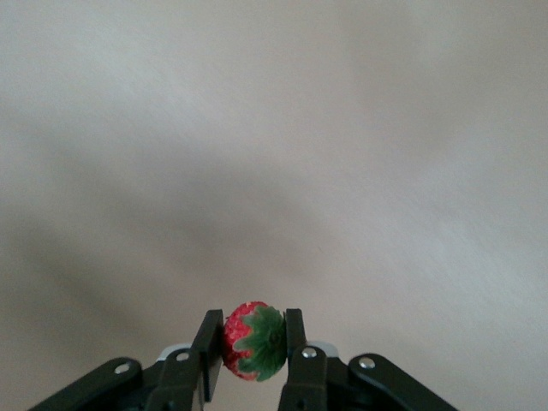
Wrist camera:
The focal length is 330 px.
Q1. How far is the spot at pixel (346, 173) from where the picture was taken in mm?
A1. about 311 millimeters

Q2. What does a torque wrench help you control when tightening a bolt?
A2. How tightly it is turned

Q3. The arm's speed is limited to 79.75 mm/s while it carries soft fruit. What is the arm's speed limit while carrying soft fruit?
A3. The speed limit is 79.75 mm/s.

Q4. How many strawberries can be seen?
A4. There is one strawberry.

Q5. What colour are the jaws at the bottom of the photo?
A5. The jaws are black.

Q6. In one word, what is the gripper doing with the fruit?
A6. Holding

